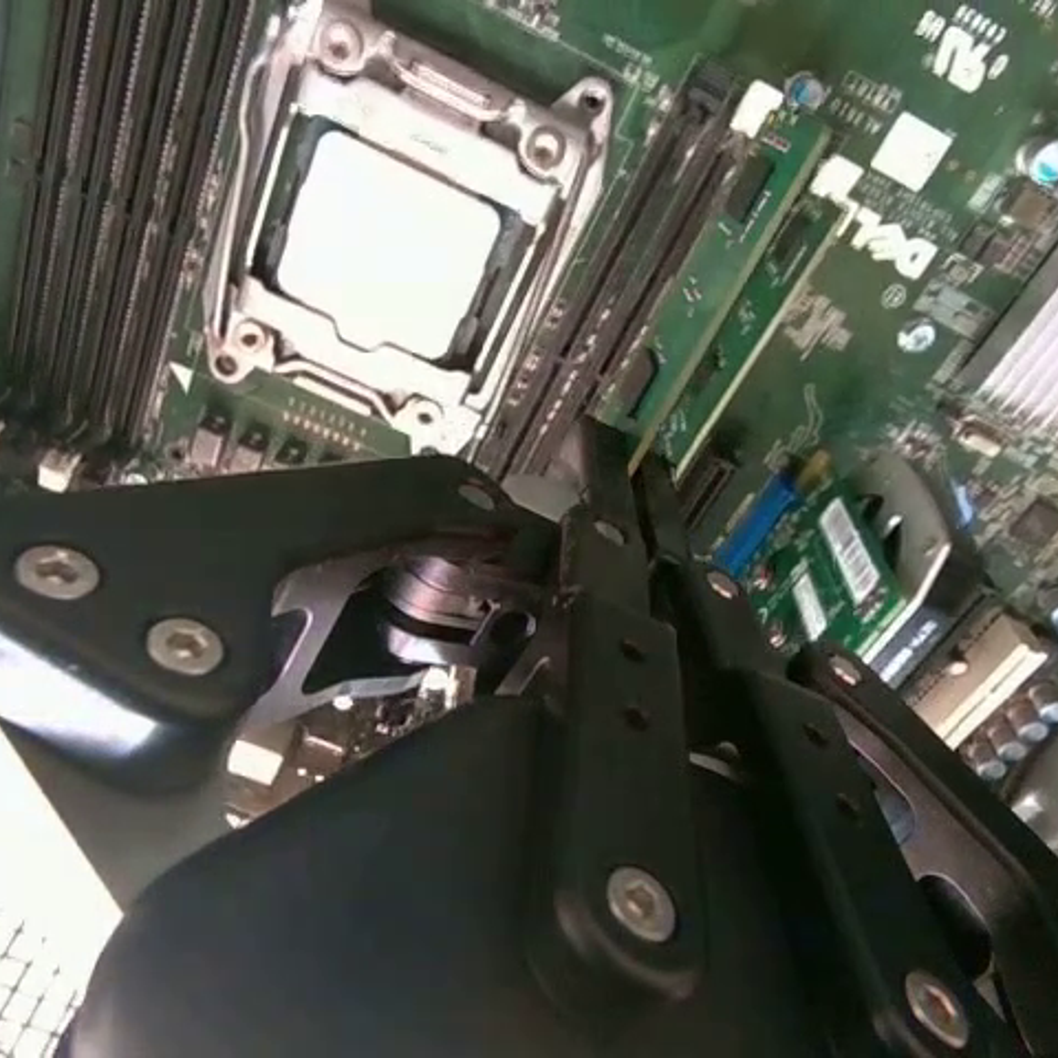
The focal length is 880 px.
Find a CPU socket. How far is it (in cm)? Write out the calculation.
Position in the image: (424, 199)
Endpoints: (357, 410), (457, 63)
Size in the image = √((457 − 357)² + (410 − 63)²) = 361 px
Actual size ≈ 8.3 cm
Depth = focal length × actual size / size in the image = 880 × 8.3 / 361 = 20.2 cm
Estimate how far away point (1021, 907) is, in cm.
9.2
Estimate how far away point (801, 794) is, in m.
0.085
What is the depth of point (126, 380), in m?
0.223
